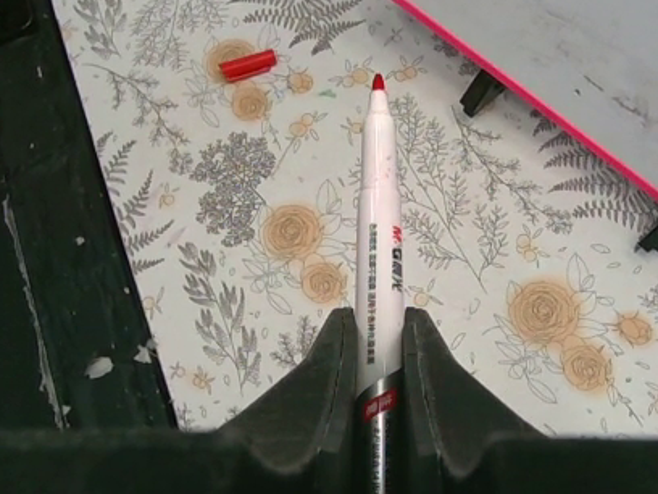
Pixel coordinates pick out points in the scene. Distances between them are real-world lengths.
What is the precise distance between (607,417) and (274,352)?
20.5 cm

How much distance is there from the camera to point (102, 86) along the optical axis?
48.9 cm

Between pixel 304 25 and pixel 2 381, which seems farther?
pixel 304 25

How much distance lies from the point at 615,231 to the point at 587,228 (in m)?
0.02

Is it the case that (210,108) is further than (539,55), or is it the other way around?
(210,108)

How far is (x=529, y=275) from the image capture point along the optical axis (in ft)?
1.29

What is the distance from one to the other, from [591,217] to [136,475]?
1.340 feet

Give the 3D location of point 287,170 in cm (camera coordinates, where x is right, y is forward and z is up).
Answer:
(-2.8, 44.4, 5.3)

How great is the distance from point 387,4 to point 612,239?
0.796 ft

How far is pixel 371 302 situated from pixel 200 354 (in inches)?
11.88

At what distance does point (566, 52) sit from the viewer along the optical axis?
365 mm

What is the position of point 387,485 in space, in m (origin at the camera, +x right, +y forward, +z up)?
(0.010, 0.104, -0.039)

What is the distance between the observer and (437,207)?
0.42 m

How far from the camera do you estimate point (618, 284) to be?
1.260 ft

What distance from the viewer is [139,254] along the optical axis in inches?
17.27

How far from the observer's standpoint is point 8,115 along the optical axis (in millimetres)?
495

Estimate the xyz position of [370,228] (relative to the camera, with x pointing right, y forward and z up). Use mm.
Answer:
(9, 135, 4)

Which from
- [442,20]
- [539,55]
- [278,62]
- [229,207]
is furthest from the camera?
[278,62]

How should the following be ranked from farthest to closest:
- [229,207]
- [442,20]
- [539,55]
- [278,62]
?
[278,62] > [229,207] > [442,20] > [539,55]

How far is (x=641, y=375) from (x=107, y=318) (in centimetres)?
34.0

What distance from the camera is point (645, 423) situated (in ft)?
1.17

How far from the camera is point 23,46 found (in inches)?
20.35

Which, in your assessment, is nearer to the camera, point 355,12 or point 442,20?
point 442,20
